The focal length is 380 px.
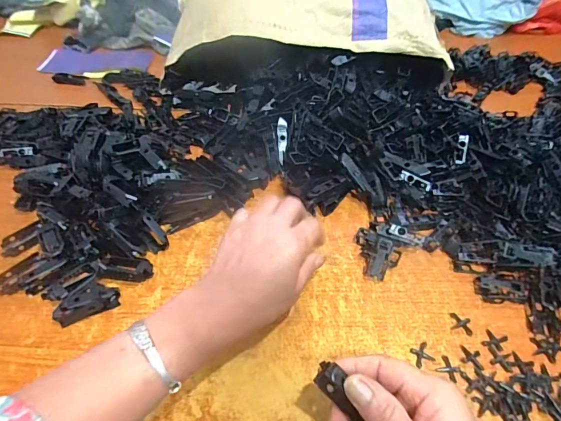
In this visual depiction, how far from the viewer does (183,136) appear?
1.853ft

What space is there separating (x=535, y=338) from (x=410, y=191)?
19.5 centimetres

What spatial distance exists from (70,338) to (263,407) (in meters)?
0.184

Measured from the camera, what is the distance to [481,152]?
47.0 centimetres

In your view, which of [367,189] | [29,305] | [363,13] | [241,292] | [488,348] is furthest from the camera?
[363,13]

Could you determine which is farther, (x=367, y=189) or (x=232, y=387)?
(x=367, y=189)

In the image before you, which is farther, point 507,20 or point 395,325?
point 507,20

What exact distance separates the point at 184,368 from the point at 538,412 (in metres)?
0.273

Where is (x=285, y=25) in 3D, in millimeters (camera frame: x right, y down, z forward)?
(8, -268, 551)

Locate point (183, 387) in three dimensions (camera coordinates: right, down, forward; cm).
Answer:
(-7.9, 14.4, 30.9)

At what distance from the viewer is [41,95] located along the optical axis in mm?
666

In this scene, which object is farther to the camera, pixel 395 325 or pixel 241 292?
pixel 395 325

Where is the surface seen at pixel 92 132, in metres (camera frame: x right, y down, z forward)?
(-0.244, -0.101, 0.493)

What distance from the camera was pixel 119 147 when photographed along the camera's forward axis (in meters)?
0.452

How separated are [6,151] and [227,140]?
0.990 ft

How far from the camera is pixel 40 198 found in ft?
1.434

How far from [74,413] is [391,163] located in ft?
1.316

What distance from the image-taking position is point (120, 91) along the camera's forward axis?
26.09 inches

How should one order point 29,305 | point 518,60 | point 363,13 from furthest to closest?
1. point 518,60
2. point 363,13
3. point 29,305

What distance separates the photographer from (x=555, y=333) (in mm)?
339

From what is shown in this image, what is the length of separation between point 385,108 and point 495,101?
0.238 metres

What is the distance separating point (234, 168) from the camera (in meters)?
0.503

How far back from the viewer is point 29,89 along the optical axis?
69.0 centimetres
